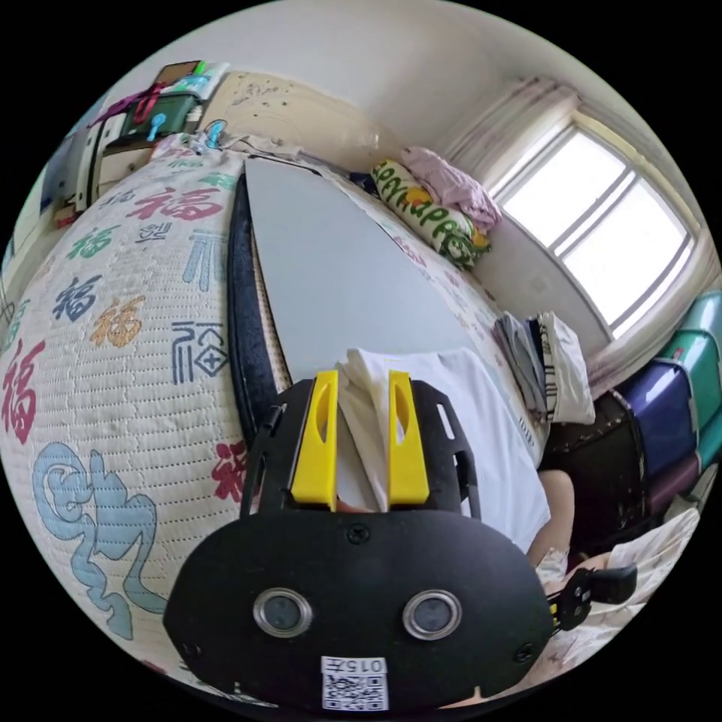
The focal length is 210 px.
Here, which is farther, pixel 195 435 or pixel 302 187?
pixel 302 187

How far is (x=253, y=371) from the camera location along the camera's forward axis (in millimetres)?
231

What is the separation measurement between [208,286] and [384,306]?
1.135ft

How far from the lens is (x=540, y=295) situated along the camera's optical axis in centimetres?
146.1

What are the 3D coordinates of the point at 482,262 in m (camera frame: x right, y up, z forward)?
(1.188, 1.077, 1.809)

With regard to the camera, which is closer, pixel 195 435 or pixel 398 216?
pixel 195 435

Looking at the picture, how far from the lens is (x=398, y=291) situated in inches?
21.12

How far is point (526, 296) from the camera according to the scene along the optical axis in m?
1.564

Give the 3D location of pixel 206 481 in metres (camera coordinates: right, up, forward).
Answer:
(-0.154, -0.109, 0.154)

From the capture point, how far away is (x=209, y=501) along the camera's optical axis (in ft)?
0.479

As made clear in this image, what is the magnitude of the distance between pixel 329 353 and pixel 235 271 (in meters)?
0.220

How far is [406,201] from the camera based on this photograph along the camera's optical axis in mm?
1448

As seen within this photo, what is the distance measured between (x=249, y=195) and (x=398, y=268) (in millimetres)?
539

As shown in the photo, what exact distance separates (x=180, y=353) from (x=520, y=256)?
2.358m

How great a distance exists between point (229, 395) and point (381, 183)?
229.8 centimetres

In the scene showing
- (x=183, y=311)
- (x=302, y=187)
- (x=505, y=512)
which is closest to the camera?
(x=183, y=311)

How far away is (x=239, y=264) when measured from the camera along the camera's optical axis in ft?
1.016

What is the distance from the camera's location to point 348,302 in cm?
39.8

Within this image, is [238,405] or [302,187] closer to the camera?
[238,405]

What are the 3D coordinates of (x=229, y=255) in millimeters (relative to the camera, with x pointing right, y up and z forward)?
(-251, 210, 311)

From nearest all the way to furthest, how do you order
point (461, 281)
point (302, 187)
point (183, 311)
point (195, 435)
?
point (195, 435) < point (183, 311) < point (302, 187) < point (461, 281)

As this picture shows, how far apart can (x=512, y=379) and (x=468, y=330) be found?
31.6cm

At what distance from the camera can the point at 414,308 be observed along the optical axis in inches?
20.75
